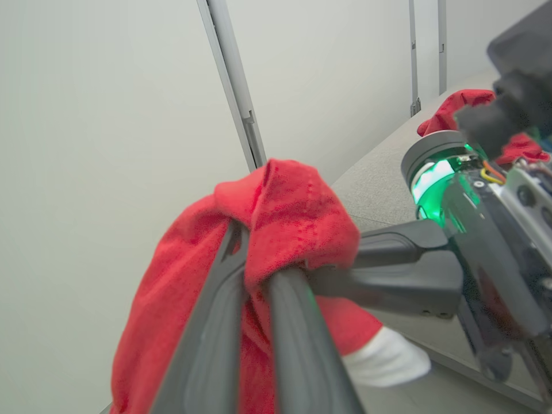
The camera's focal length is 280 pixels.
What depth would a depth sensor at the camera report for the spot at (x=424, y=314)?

4.0 in

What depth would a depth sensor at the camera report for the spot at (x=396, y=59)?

49.3 in

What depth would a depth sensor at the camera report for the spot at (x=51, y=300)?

18.5 in

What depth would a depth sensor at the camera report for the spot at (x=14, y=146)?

15.5 in

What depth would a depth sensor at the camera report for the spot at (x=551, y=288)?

3.0 in

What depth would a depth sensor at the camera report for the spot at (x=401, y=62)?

50.8 in

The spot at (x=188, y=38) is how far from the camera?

22.0 in

